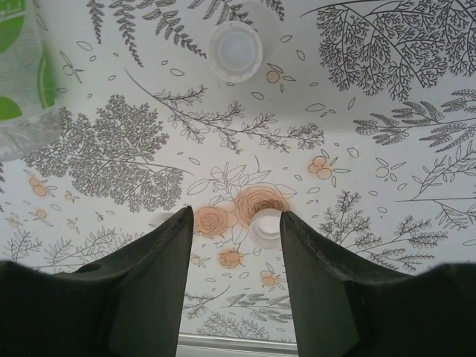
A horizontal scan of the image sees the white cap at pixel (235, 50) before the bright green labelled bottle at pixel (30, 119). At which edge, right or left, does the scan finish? left
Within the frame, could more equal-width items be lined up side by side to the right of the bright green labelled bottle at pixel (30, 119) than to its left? yes
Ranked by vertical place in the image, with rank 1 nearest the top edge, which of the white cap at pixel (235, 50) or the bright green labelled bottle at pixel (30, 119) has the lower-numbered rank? the white cap
